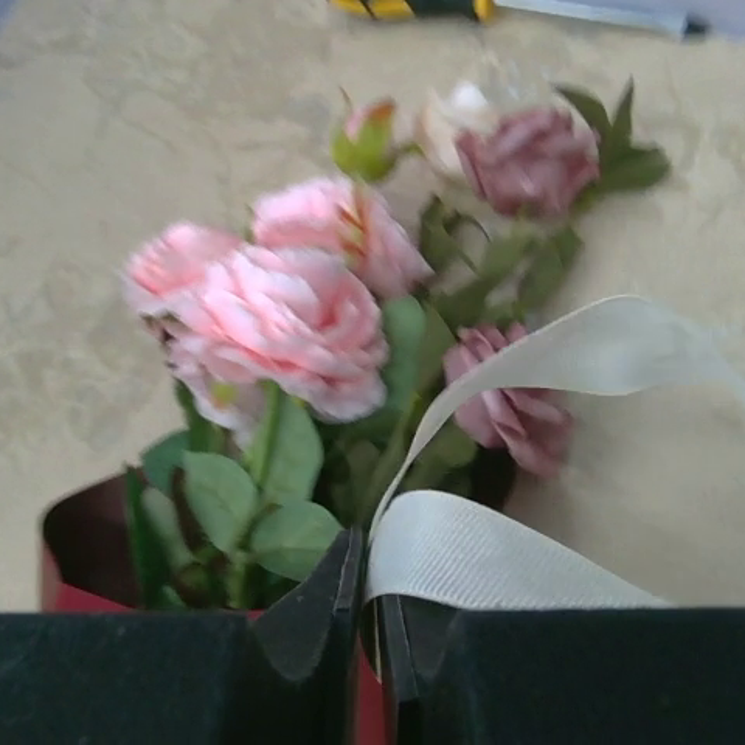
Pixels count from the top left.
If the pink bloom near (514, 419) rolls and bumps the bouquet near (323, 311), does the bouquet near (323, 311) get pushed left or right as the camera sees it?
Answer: left
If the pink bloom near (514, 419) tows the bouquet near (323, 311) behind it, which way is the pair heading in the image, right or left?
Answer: right
